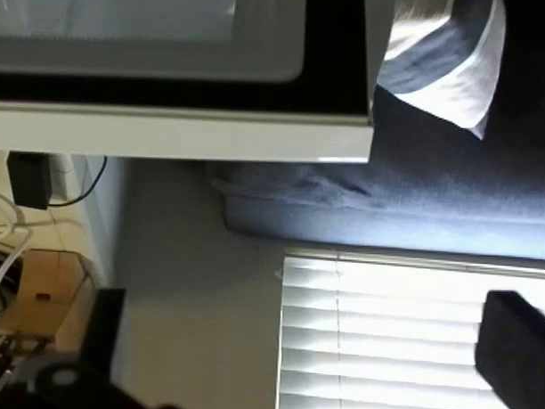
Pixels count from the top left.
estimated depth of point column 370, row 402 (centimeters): 120.0
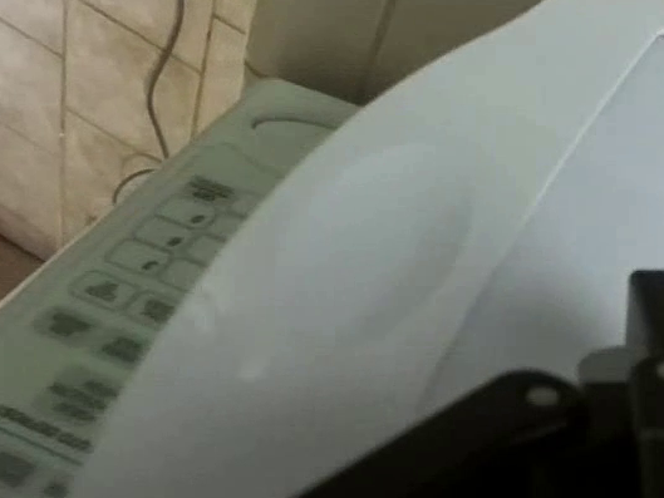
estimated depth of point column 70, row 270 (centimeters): 29.1
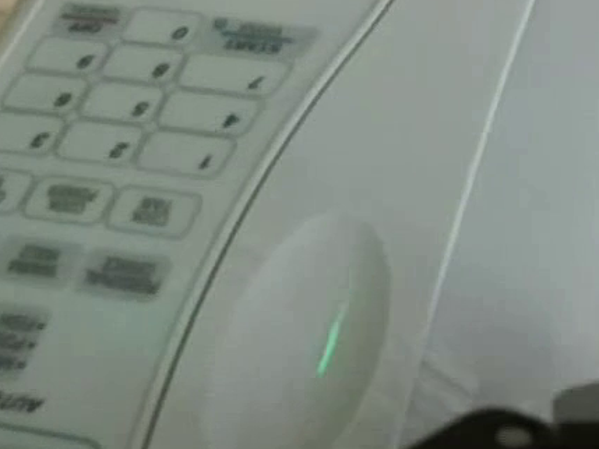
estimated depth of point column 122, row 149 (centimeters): 22.9
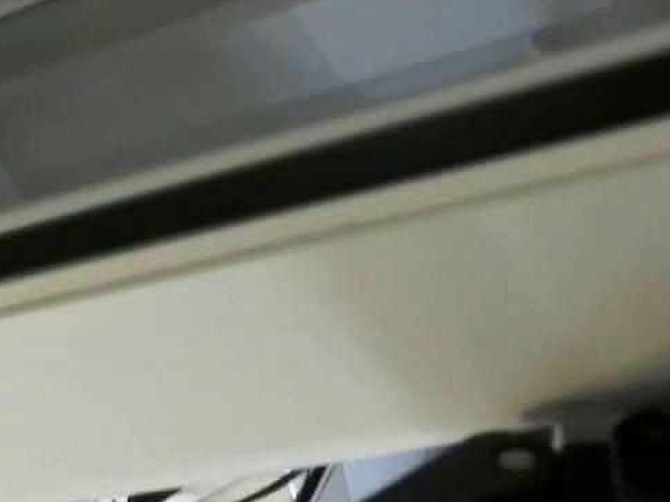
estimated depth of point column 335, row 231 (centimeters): 12.3
